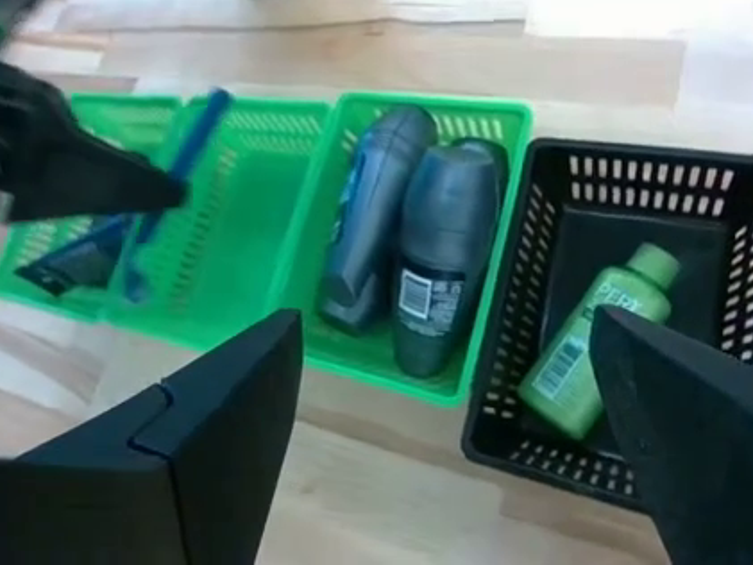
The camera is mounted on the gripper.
Suppose a grasp at the current spot misses the green bottle at (557,388). Seen from the camera, which side of the green bottle at (557,388) did the empty grasp land on, left or right? Answer in JSON.
Answer:
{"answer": "left"}
Holding the green bottle at (557,388) still, which way must the gripper be shifted, left or right as the camera sees it, to end up at the green bottle at (557,388)? Answer in JSON.
Answer:
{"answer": "right"}
For the shortest reach from an image edge to the black basket at (612,197), should the arm enter from the right or left edge? Answer in JSON.
Answer:
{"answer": "right"}
